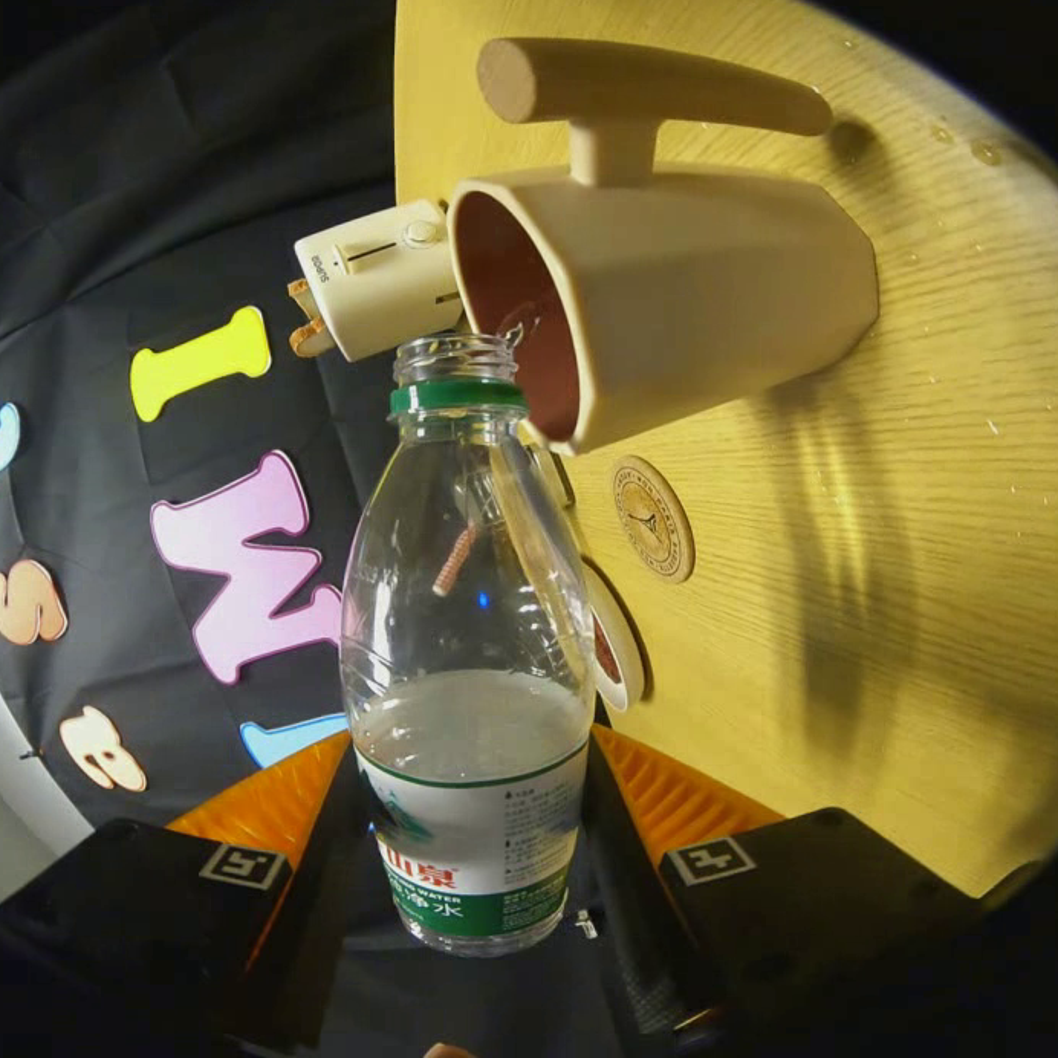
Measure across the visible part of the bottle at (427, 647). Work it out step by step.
Actual size: about 5.4 cm
Edge pixels: (340, 653), (583, 637)
Size in pixels = sqrt((583 - 340)^2 + (653 - 637)^2) = 244 px
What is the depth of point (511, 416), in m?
0.11
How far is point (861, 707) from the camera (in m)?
0.18
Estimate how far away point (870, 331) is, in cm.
11.3
